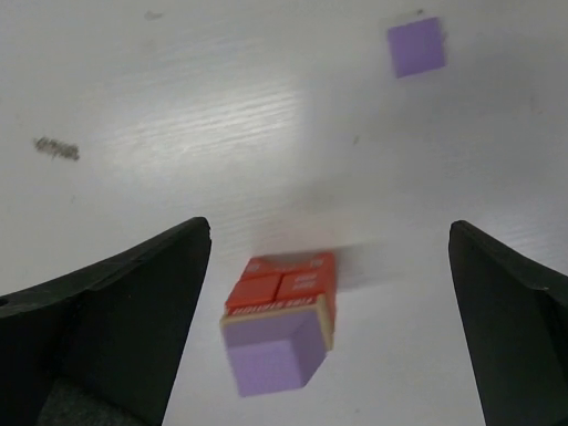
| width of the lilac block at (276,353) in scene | 5.0 centimeters |
